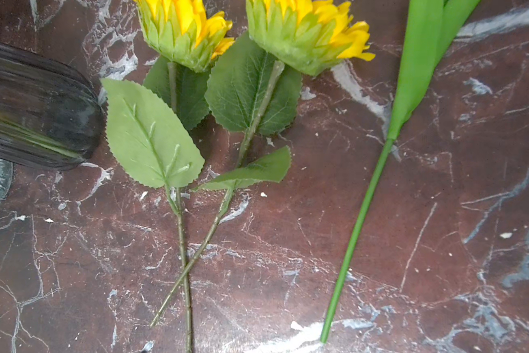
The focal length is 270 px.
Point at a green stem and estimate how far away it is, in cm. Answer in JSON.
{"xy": [390, 141], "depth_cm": 18.6}
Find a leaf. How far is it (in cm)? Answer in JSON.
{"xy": [154, 150], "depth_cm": 22.3}
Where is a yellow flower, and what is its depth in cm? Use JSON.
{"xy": [300, 28], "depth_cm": 15.9}
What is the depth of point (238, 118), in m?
0.216
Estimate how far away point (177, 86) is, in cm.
23.0
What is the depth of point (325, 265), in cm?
20.9
